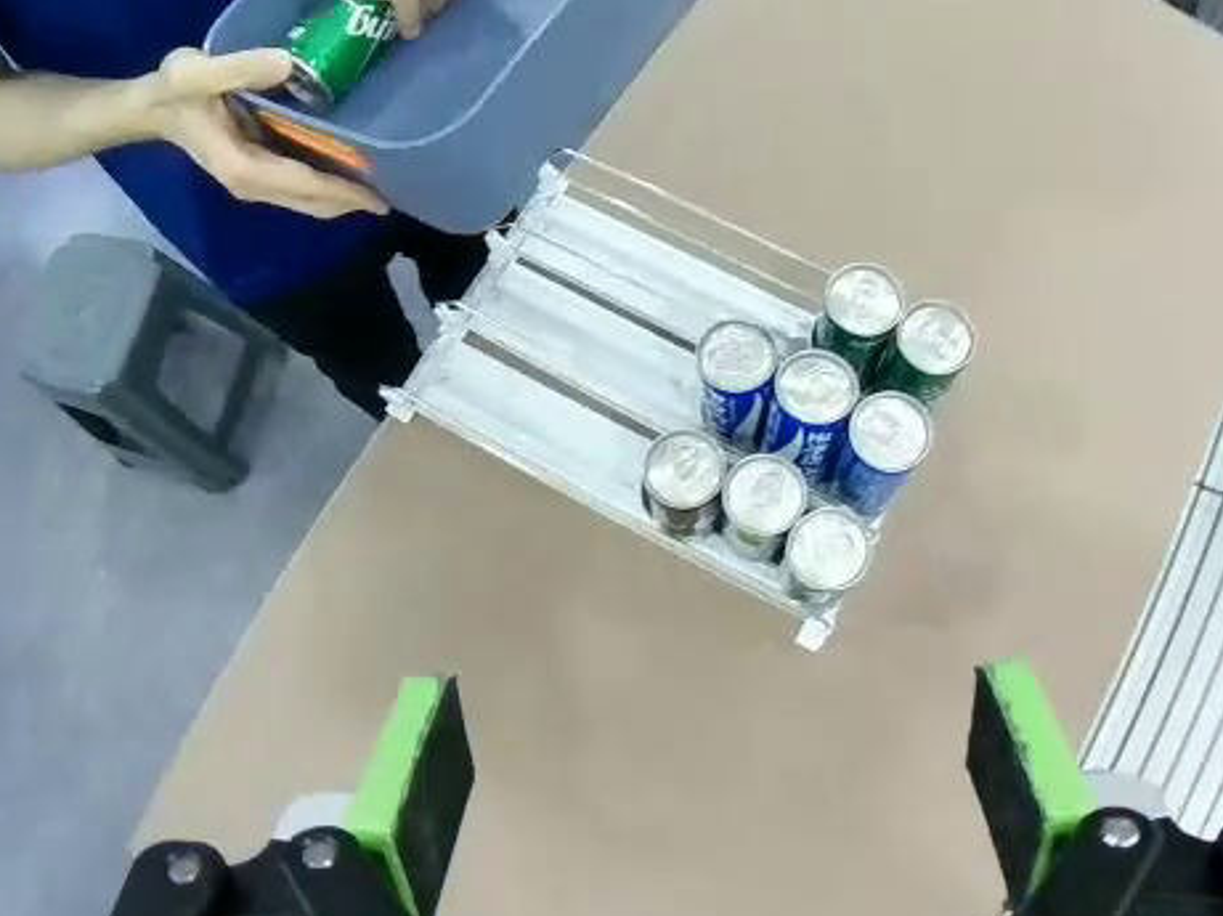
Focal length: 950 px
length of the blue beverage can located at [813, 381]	7.5 cm
